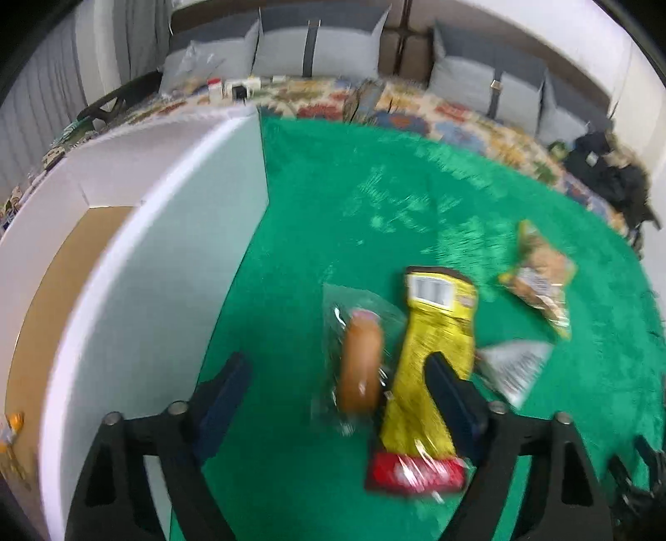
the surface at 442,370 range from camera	91 mm.
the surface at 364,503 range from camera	111 mm.
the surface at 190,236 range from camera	121 mm.
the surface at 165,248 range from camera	102 mm.
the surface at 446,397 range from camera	83 mm.
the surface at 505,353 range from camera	145 mm.
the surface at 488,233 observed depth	239 mm.
